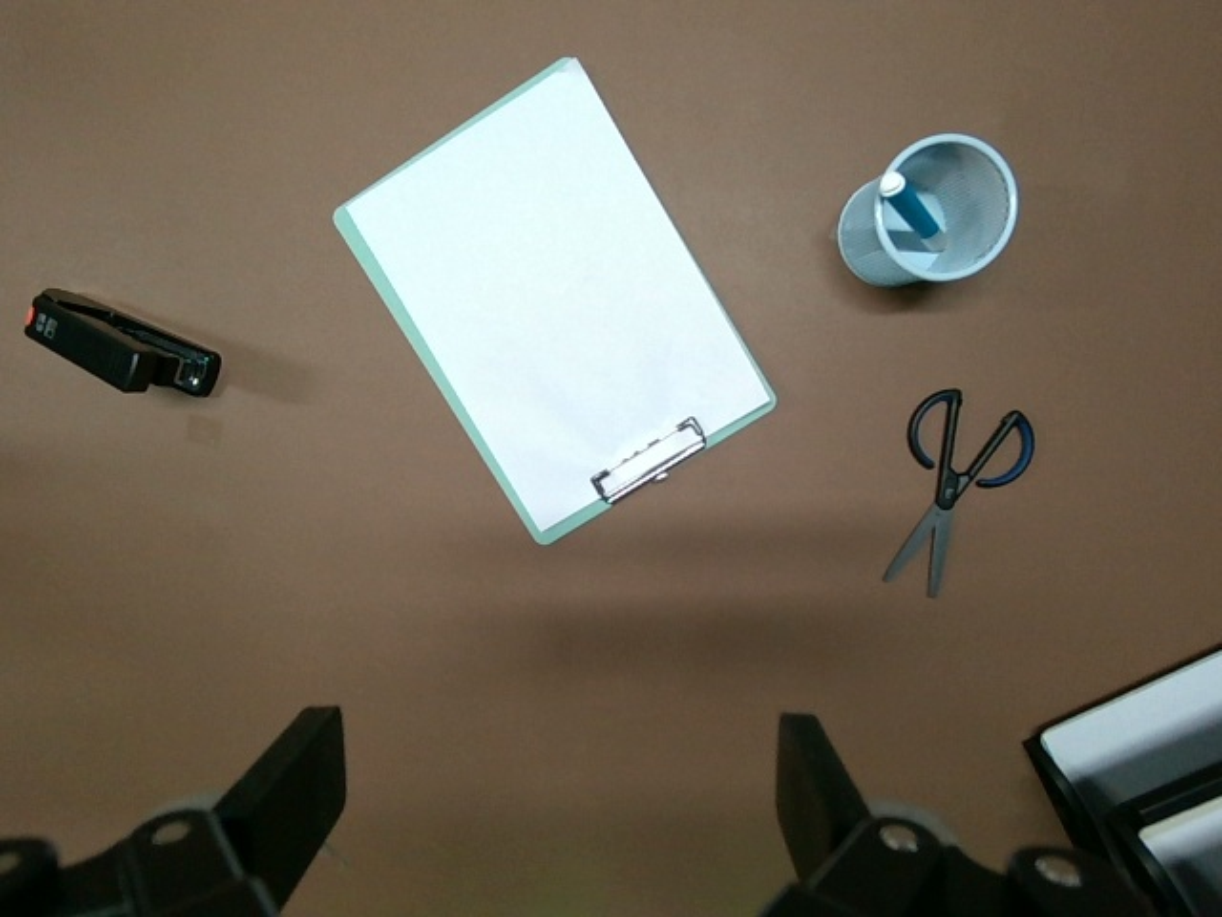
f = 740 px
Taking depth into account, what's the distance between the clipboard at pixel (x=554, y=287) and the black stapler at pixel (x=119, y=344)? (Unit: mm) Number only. 309
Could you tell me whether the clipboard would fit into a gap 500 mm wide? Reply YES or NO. YES
